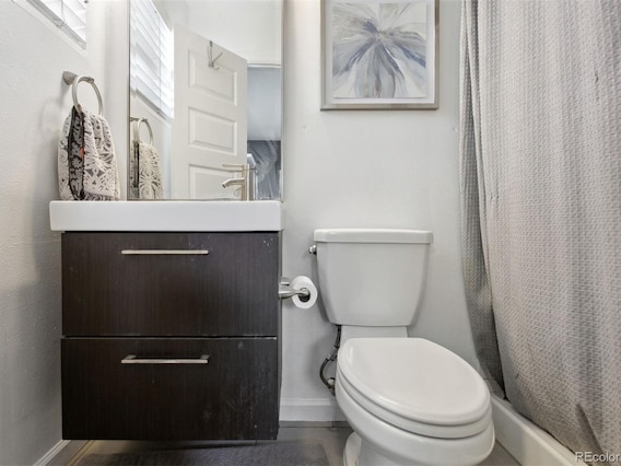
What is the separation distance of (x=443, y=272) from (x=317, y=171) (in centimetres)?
65

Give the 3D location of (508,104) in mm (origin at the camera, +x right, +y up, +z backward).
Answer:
(619, 402, -1068)

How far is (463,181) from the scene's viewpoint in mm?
1284

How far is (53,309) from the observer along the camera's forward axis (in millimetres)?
963

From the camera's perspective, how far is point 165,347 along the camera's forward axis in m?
0.84

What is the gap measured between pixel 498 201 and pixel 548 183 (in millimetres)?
206

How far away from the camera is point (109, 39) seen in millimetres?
1262

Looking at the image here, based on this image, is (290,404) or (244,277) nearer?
(244,277)

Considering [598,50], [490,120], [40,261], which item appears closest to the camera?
[598,50]

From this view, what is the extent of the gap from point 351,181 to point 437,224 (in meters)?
0.39

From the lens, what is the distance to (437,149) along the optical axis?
135cm

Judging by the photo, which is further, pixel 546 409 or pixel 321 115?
pixel 321 115

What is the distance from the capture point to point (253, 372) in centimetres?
84

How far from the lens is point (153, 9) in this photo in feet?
4.19

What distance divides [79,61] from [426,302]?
152cm

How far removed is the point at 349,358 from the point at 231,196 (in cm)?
73

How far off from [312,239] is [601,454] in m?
0.99

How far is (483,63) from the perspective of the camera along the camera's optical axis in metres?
1.16

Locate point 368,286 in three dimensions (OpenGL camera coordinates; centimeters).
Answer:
(20, -18, -116)

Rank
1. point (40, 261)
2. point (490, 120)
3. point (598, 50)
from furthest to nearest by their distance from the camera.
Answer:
point (490, 120) → point (40, 261) → point (598, 50)

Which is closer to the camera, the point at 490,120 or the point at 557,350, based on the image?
the point at 557,350

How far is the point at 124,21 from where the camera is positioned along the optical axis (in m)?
1.28

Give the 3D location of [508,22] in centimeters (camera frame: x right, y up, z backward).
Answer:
(61, 65, -106)
